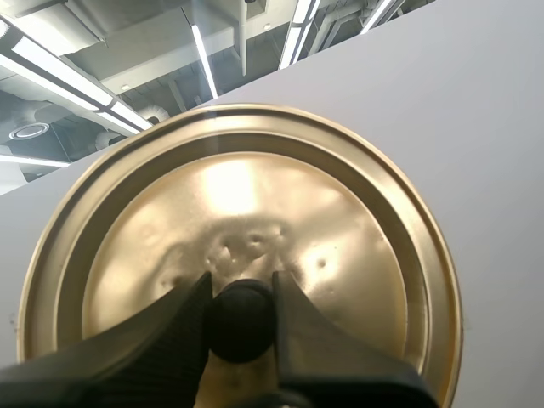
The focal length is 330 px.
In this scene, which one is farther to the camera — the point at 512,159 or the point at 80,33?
the point at 80,33

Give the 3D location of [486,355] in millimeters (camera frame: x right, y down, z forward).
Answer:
(268, 196, 420)

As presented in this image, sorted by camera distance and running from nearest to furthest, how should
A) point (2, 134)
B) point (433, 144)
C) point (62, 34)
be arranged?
point (433, 144) < point (62, 34) < point (2, 134)

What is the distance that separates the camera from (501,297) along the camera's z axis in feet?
1.369

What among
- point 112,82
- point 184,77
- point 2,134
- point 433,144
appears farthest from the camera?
point 184,77

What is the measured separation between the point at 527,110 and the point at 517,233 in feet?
0.521

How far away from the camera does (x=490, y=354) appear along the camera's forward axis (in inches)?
16.56

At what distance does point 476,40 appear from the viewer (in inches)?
16.86

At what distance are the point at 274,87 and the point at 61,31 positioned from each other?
177.5cm

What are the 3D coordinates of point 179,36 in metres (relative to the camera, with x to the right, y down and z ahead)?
(-0.626, -1.066, 2.091)

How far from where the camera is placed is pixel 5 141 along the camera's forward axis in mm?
1952

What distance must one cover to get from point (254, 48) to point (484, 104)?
2.535 meters

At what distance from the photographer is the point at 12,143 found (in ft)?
6.536

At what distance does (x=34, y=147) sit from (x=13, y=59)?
1.320 meters

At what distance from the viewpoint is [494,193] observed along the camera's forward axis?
1.347ft

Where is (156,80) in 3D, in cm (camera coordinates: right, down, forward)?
(-89.5, -90.9, 242.9)

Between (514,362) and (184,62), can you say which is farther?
(184,62)

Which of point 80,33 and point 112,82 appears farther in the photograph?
point 112,82

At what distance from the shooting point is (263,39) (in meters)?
2.650

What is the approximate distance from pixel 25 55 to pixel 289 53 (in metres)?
1.585

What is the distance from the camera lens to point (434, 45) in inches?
16.81

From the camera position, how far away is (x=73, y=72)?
4.068 ft

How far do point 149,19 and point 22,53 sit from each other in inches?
39.55
